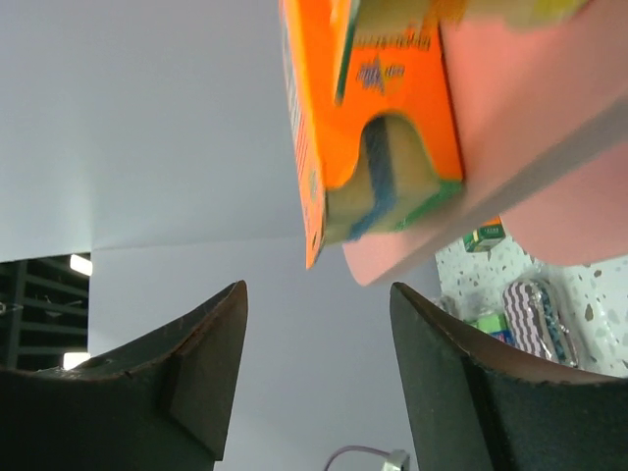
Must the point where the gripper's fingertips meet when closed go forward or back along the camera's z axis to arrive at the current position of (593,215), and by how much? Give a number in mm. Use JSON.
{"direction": "forward", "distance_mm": 123}

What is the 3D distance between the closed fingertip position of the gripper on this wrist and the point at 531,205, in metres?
0.27

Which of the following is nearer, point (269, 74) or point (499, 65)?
point (499, 65)

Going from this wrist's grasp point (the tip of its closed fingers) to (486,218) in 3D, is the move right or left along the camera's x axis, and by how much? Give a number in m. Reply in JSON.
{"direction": "right", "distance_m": 0.057}

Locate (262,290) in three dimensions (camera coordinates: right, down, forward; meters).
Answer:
(-0.157, 0.131, 1.026)

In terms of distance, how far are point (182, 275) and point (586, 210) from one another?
0.93 metres

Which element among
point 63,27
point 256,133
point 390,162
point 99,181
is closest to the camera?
point 390,162

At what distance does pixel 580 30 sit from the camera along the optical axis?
73 millimetres

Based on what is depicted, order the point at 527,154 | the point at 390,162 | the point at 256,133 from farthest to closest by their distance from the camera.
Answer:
1. the point at 256,133
2. the point at 390,162
3. the point at 527,154

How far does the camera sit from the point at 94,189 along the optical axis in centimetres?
68.2

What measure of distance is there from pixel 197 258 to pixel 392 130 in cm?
98.3

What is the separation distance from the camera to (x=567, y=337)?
54.3cm

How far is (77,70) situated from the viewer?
423mm

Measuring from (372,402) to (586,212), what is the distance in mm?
820

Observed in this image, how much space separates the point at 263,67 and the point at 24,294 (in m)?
2.65

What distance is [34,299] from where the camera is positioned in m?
2.43

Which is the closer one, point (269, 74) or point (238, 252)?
point (269, 74)

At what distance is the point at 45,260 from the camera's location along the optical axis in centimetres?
258.4

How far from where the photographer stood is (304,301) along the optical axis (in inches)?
40.52

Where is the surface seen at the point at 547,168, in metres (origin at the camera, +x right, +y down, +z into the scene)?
(0.055, -0.018, 0.093)

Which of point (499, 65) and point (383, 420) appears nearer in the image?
point (499, 65)

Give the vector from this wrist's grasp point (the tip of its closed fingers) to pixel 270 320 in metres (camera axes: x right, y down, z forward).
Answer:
(-0.133, 0.188, 0.858)

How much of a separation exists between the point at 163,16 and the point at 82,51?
0.343 ft

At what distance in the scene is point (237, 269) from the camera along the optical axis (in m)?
1.03

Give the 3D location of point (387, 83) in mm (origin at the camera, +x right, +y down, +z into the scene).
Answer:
(20, -49, 120)

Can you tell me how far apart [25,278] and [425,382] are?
2.95 meters

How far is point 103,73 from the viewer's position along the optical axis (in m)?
0.43
